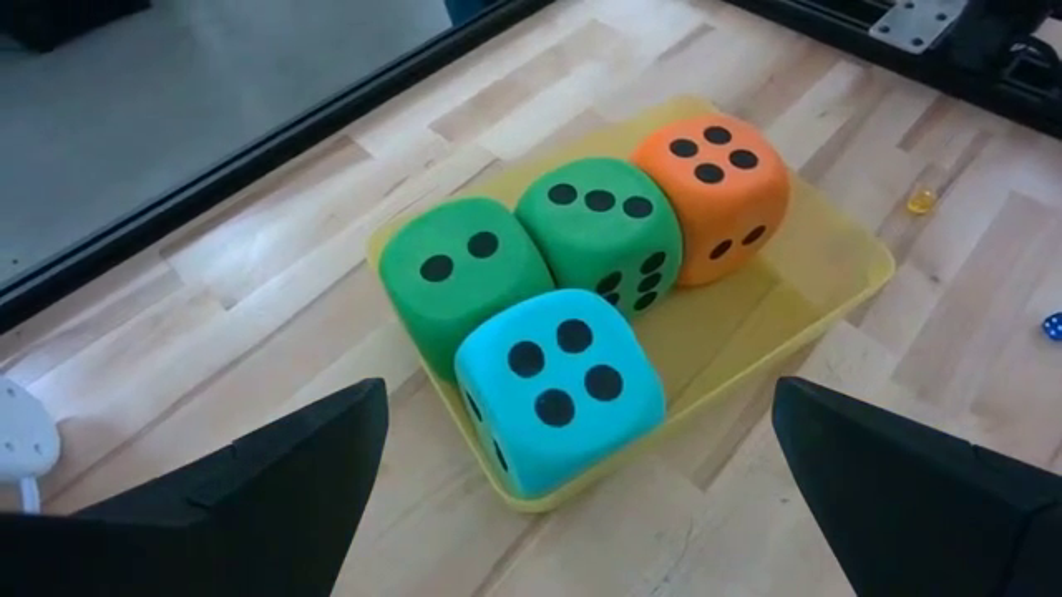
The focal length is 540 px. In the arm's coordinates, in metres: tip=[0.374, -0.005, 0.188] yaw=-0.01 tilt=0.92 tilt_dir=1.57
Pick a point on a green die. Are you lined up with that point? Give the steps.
Green die: pixel (462, 266)
Going straight down, the gripper lands at: (562, 547)
Offset right in the image: about -0.051 m
Offset up in the image: about 0.122 m
Image right, in the arm's axes = (cos(yaw), sin(yaw)) = (cos(-0.01), sin(-0.01)) = (1.000, -0.010)
Image up, in the arm's axes = (-sin(yaw), cos(yaw)) = (0.010, 1.000)
Move = offset right * image right + offset up * image up = -0.051 * (1.000, -0.010) + 0.122 * (0.010, 1.000) = (-0.050, 0.123) m
Goal = tip + move = (0.374, -0.005) + (-0.050, 0.123) = (0.324, 0.118) m
Distance to move = sqrt((-0.050)^2 + 0.123^2) = 0.133 m
Lined up (within 0.02 m)? 0.133 >= 0.02, so no
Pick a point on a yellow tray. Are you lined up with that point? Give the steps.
Yellow tray: pixel (724, 329)
Going straight down, the gripper lands at: (562, 547)
Offset right in the image: about 0.108 m
Offset up in the image: about 0.131 m
Image right, in the arm's axes = (cos(yaw), sin(yaw)) = (cos(-0.01), sin(-0.01)) = (1.000, -0.010)
Image up, in the arm's axes = (-sin(yaw), cos(yaw)) = (0.010, 1.000)
Move = offset right * image right + offset up * image up = 0.108 * (1.000, -0.010) + 0.131 * (0.010, 1.000) = (0.109, 0.130) m
Goal = tip + move = (0.374, -0.005) + (0.109, 0.130) = (0.483, 0.125) m
Distance to move = sqrt(0.109^2 + 0.130^2) = 0.170 m
Lined up (within 0.02 m)? 0.170 >= 0.02, so no
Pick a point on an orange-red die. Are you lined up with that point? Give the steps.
Orange-red die: pixel (706, 156)
Going straight down, the gripper lands at: (562, 547)
Offset right in the image: about 0.088 m
Offset up in the image: about 0.203 m
Image right, in the arm's axes = (cos(yaw), sin(yaw)) = (cos(-0.01), sin(-0.01)) = (1.000, -0.010)
Image up, in the arm's axes = (-sin(yaw), cos(yaw)) = (0.010, 1.000)
Move = offset right * image right + offset up * image up = 0.088 * (1.000, -0.010) + 0.203 * (0.010, 1.000) = (0.090, 0.202) m
Goal = tip + move = (0.374, -0.005) + (0.090, 0.202) = (0.464, 0.197) m
Distance to move = sqrt(0.090^2 + 0.202^2) = 0.221 m
Lined up (within 0.02 m)? 0.221 >= 0.02, so no
